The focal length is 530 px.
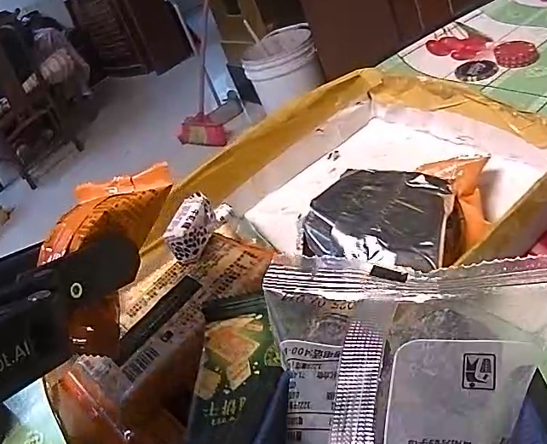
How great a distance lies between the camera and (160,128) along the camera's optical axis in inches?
111.17

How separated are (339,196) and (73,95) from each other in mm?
3454

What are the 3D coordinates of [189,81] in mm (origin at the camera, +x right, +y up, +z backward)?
(-566, 894, -3291)

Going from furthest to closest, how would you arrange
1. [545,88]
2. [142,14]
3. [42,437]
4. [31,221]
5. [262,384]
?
1. [142,14]
2. [31,221]
3. [545,88]
4. [42,437]
5. [262,384]

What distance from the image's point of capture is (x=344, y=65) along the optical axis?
1750mm

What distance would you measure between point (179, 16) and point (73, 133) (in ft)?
3.869

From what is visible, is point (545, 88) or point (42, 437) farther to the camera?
point (545, 88)

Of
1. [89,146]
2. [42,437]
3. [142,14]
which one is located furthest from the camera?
[142,14]

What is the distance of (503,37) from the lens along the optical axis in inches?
17.70

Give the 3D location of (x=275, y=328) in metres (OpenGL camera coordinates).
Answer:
(0.000, -0.024, -0.120)

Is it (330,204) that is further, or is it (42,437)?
(42,437)

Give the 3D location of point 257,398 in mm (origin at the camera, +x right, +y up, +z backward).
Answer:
(-4, -35, -101)

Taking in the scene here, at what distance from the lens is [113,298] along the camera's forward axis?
194mm

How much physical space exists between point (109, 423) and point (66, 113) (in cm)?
338.2

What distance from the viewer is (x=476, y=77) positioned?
39.8 centimetres

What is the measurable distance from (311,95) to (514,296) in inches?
11.14

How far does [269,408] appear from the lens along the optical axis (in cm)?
9.8

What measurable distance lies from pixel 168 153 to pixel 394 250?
7.826 ft

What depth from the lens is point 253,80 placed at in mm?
2012

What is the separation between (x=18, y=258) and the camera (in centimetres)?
19.9

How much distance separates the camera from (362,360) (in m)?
0.105

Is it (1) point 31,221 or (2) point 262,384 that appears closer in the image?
(2) point 262,384

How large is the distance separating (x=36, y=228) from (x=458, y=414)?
273.8cm
